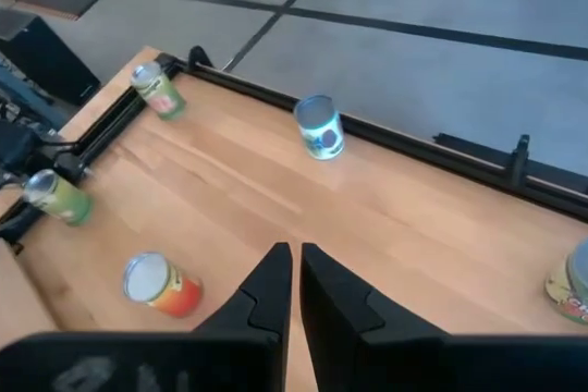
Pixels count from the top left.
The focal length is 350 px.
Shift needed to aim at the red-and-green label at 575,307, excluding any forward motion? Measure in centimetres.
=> 29.2 cm right; 16.8 cm down
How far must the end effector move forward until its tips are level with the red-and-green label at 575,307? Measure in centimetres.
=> 18.5 cm
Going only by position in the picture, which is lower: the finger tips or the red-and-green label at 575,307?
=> the red-and-green label at 575,307
